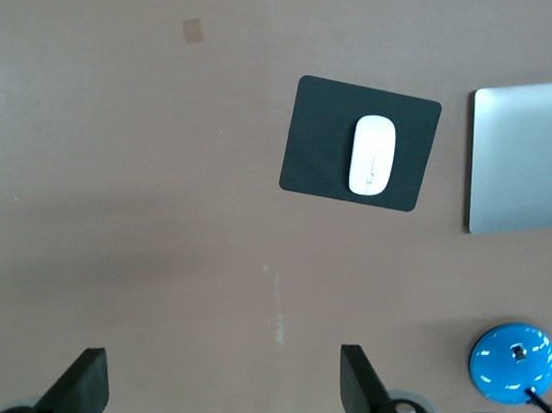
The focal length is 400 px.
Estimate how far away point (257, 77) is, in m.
0.540
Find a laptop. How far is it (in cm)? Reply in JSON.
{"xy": [521, 176], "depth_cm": 57.4}
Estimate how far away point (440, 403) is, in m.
0.666
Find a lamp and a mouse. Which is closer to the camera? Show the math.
Lamp: pixel (513, 362), depth: about 62.8 cm
Mouse: pixel (372, 155), depth: about 55.2 cm
Compare the depths: 55.2 < 62.8
Closer to the camera: mouse
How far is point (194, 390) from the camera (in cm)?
64.5
